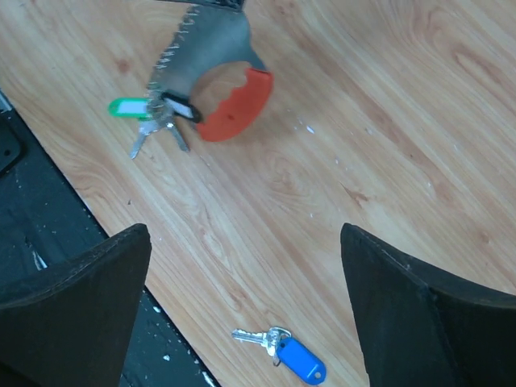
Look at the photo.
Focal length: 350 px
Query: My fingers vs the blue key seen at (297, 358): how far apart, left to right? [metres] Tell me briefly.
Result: 0.051m to the right, roughly.
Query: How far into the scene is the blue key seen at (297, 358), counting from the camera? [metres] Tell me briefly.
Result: 0.298m or so.
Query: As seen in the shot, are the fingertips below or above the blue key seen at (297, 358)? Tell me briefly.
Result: In the shot, the fingertips are above the blue key seen at (297, 358).
